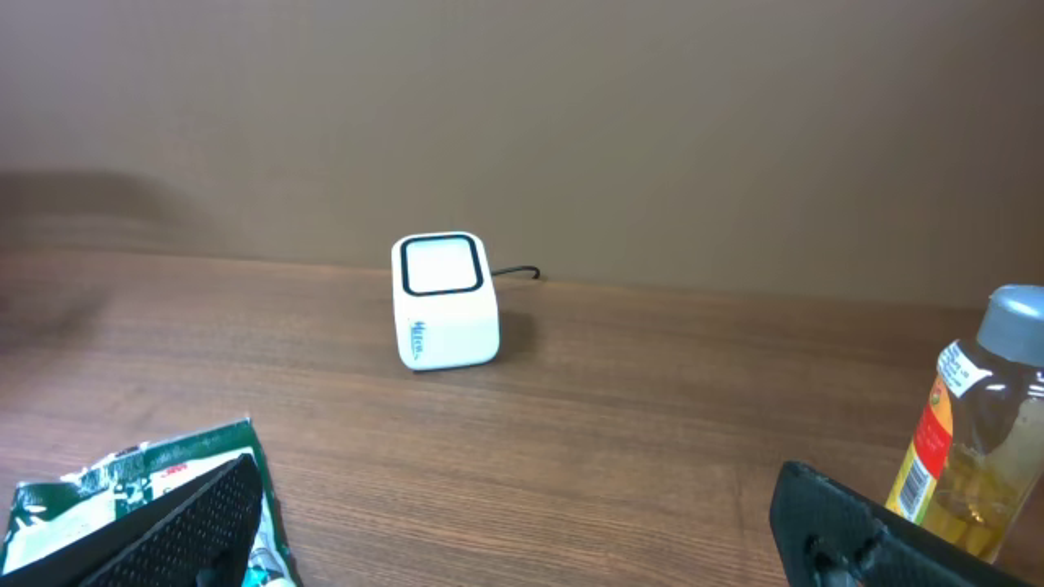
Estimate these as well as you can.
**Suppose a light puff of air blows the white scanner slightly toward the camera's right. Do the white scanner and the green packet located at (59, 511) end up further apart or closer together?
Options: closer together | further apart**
further apart

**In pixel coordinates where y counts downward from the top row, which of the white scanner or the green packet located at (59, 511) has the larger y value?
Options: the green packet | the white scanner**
the green packet

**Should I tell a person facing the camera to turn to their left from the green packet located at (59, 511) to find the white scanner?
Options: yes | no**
yes

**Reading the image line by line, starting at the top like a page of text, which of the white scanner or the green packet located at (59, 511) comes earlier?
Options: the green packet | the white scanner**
the white scanner

